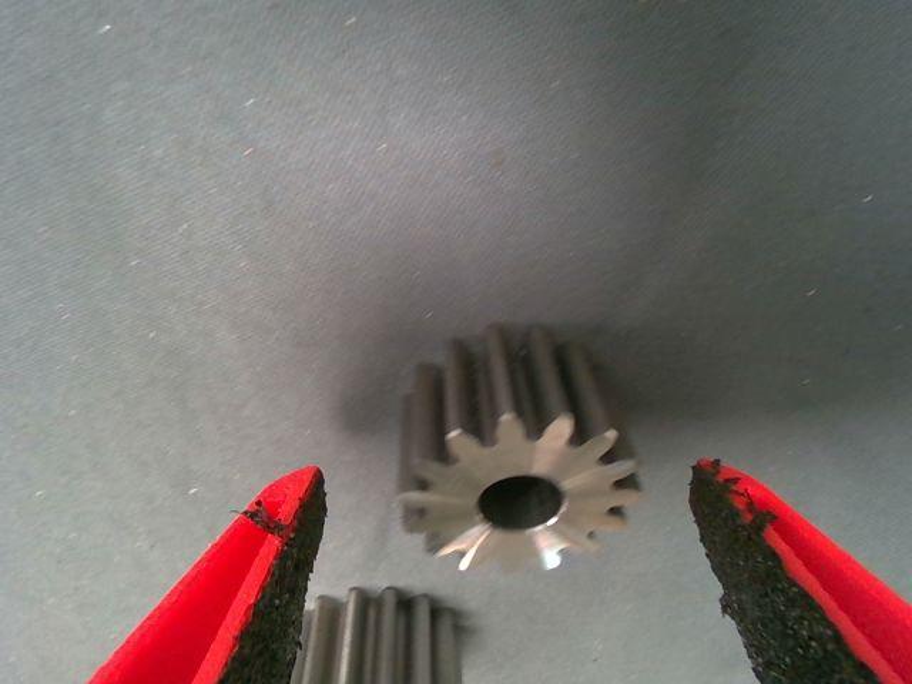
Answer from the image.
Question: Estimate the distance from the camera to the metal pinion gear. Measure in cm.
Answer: It's 8.6 cm away.

